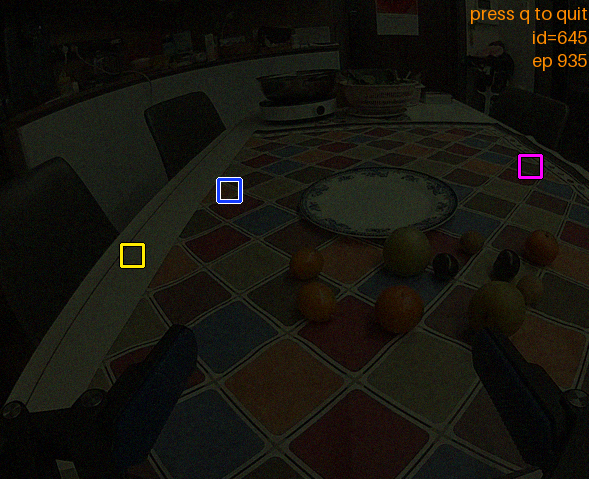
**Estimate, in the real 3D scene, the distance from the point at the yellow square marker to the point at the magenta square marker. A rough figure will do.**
72 centimetres

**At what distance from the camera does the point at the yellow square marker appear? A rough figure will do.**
43 centimetres

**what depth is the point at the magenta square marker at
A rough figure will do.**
53 centimetres

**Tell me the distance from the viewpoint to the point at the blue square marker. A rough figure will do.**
57 centimetres

